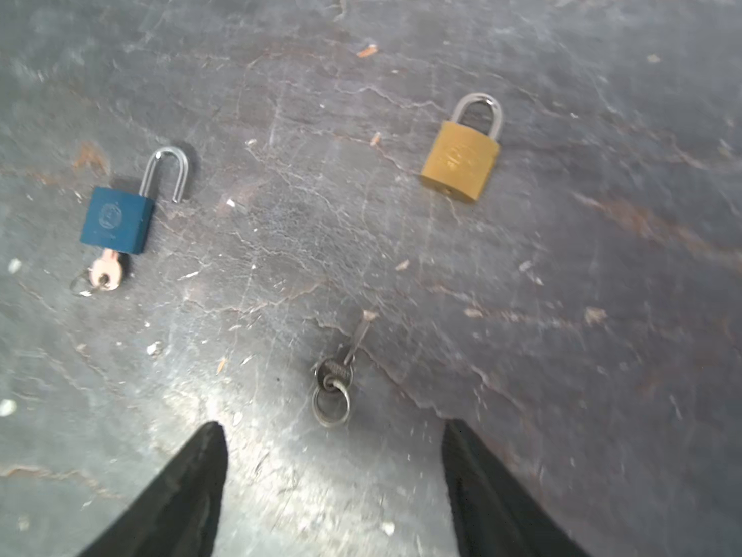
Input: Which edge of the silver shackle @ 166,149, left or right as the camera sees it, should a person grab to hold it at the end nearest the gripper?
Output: right
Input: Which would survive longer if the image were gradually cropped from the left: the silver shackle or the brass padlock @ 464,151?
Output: the brass padlock
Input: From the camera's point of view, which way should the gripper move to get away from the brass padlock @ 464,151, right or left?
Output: left
